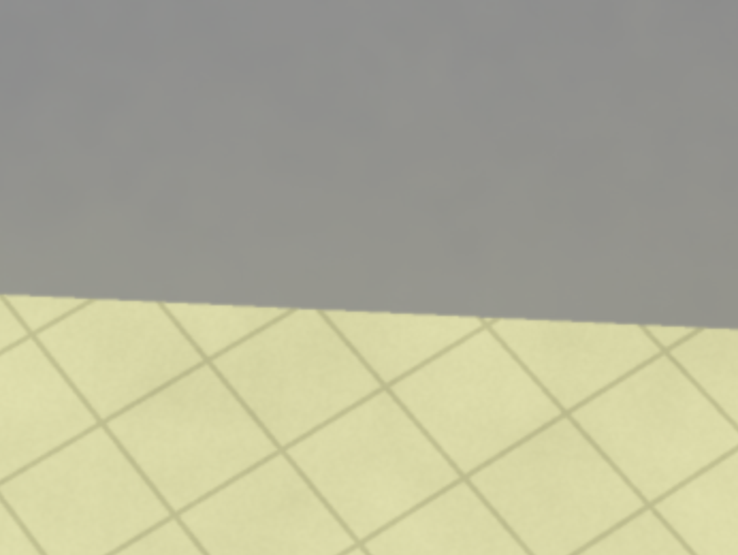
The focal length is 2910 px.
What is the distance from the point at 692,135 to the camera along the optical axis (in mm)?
433

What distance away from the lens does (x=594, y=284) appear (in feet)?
1.529

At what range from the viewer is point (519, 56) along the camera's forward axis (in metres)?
0.419

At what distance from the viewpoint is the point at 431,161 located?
44.0 cm

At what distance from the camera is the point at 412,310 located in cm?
47.4

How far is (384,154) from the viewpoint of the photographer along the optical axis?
1.441 ft

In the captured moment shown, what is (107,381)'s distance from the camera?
0.465 metres

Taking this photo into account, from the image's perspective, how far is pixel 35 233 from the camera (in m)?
0.459
